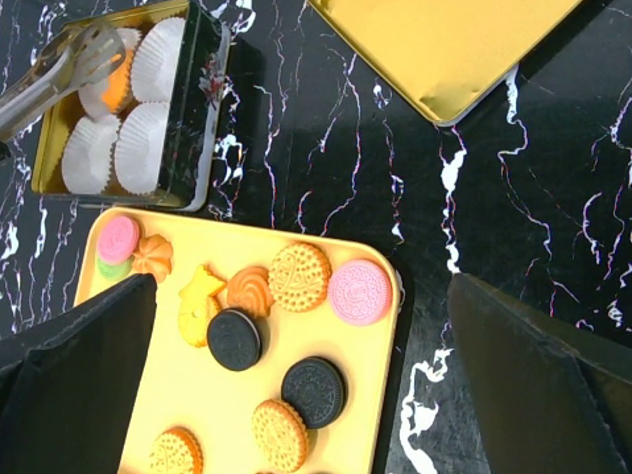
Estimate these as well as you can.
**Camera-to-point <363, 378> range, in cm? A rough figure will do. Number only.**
34

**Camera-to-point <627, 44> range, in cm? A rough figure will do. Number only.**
30

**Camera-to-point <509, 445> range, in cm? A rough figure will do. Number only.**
11

